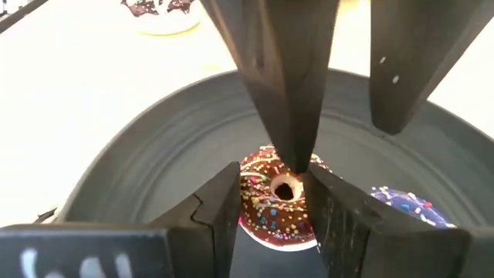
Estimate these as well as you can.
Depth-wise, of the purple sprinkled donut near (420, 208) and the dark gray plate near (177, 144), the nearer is the purple sprinkled donut.
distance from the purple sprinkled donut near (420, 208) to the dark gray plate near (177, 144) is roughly 11.1 cm
